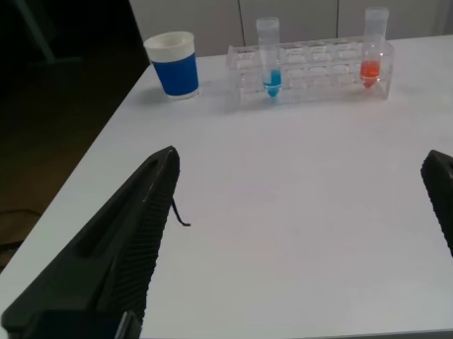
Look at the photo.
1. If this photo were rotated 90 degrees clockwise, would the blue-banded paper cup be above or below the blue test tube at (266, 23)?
above
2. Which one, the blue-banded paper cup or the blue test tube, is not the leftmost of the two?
the blue test tube
